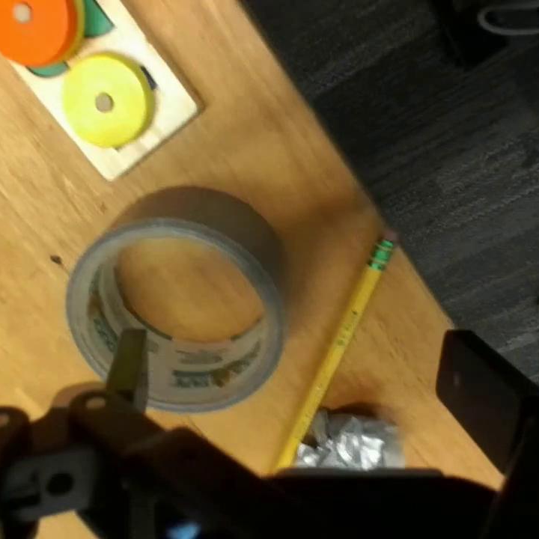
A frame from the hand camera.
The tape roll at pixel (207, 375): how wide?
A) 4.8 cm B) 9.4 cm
B
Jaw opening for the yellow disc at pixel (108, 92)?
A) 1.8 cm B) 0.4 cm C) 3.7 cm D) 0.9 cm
C
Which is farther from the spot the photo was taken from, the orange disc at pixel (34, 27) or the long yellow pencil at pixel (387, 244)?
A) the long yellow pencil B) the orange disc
A
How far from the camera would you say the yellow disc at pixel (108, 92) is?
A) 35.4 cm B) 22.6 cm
B
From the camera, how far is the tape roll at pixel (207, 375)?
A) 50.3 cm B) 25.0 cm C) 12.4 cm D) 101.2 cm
B
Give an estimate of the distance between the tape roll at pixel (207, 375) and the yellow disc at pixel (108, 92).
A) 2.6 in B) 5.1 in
B
